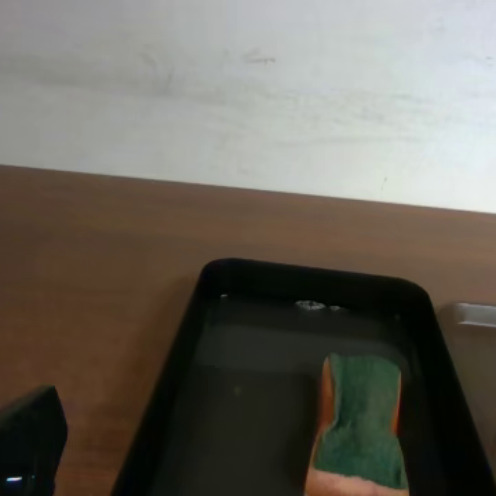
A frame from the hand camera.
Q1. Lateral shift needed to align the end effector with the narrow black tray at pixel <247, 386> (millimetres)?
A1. 28mm left

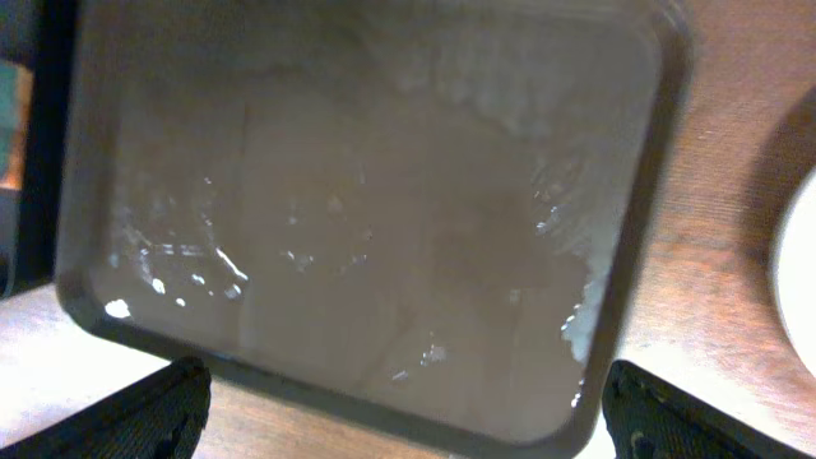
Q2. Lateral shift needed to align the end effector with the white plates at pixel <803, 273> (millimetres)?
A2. 220mm right

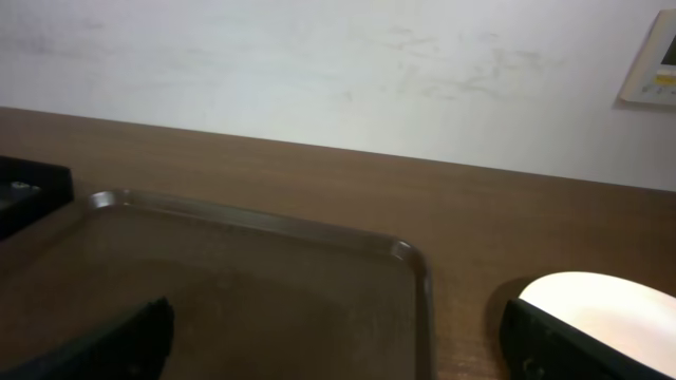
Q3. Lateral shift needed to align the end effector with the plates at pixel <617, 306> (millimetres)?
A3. 262mm right

